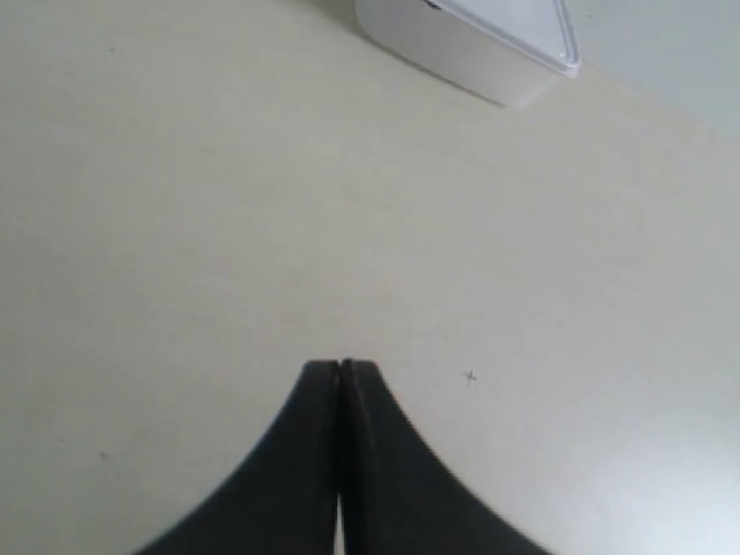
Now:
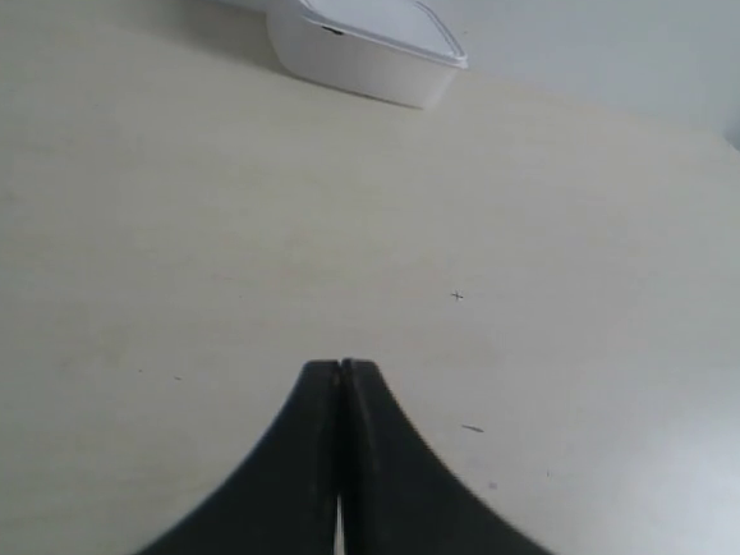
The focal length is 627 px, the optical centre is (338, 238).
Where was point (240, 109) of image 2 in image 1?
[294, 81]
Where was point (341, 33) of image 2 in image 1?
[438, 8]
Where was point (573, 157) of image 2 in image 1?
[666, 199]
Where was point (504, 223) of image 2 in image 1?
[561, 282]
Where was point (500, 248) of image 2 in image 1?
[547, 318]
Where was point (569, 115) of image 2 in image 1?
[678, 138]
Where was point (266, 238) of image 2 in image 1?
[277, 272]
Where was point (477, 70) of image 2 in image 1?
[589, 60]
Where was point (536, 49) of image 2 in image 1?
[666, 52]
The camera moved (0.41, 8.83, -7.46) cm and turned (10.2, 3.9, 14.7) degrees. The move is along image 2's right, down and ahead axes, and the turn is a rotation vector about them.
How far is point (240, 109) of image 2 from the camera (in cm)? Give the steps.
In image 1: (294, 81)
Lens distortion: small
Corrected for the turn = (294, 81) rotated by (-10.2, -3.9, -14.7) degrees = (229, 215)
Parallax in y = 215 − 109 = 106 px
Pixels from centre = 215 − 238 = -23 px
Depth = (focal length × move down − pixels from centre × move ahead) ÷ parallax = (627 × 8.83 − (-23) × (-7.46)) ÷ 106 = (5536.41 − 171.58) ÷ 106 = 5364.83 ÷ 106 = 50.6 cm
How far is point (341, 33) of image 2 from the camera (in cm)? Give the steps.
In image 1: (438, 8)
Lens distortion: small
Corrected for the turn = (438, 8) rotated by (-10.2, -3.9, -14.7) degrees = (347, 117)
Parallax in y = 117 − 33 = 84 px
Pixels from centre = 117 − 238 = -121 px
Depth = (focal length × move down − pixels from centre × move ahead) ÷ parallax = (627 × 8.83 − (-121) × (-7.46)) ÷ 84 = (5536.41 − 902.66) ÷ 84 = 4633.75 ÷ 84 = 55.2 cm
